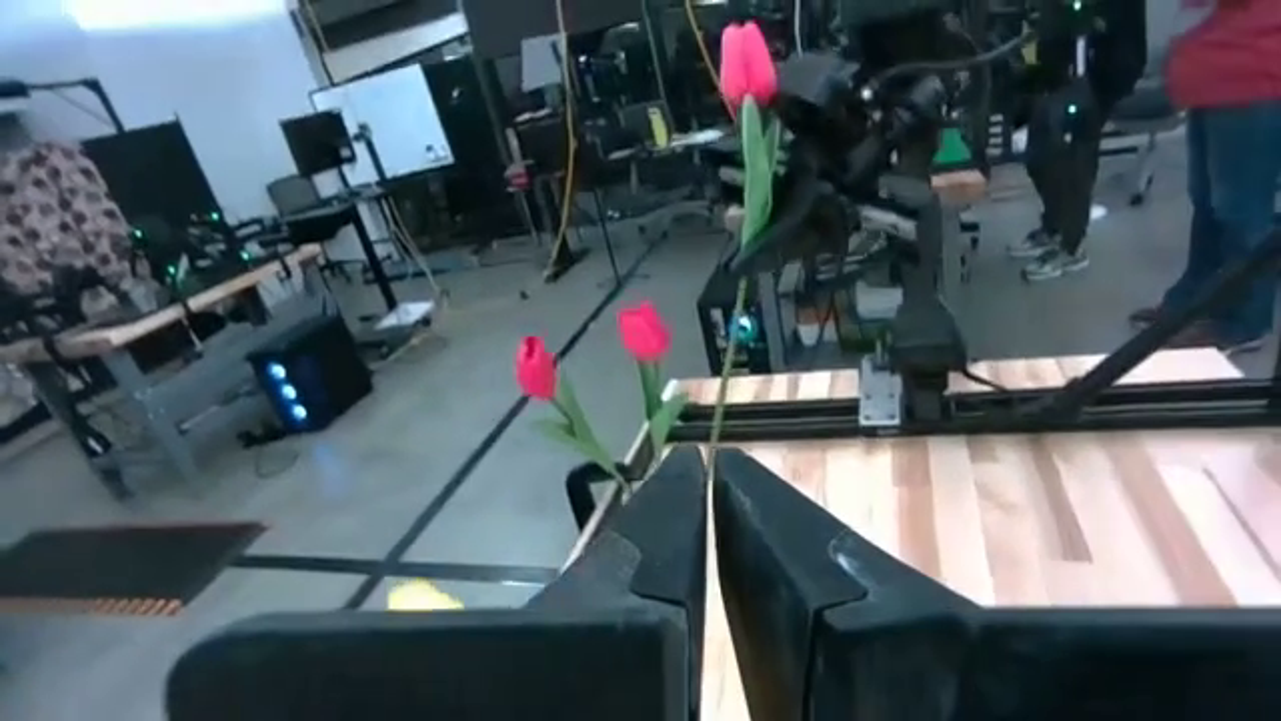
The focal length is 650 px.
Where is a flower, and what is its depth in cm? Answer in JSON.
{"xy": [535, 363], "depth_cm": 47.6}
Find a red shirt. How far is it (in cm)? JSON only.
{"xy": [1225, 59], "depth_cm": 192.1}
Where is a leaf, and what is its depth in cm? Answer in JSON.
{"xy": [665, 419], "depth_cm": 53.8}
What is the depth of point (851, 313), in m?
2.47
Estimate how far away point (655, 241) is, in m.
5.19
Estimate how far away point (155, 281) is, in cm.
311.2
